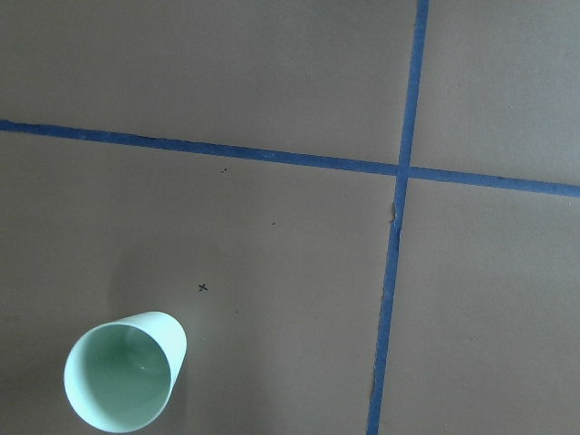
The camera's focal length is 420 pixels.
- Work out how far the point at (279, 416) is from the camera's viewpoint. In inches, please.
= 14.7
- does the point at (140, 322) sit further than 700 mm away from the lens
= No.
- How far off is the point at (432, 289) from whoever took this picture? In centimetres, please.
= 37.5
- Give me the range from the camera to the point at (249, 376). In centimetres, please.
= 37.4
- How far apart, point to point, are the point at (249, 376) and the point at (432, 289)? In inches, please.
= 7.1
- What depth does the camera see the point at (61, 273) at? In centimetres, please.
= 37.3
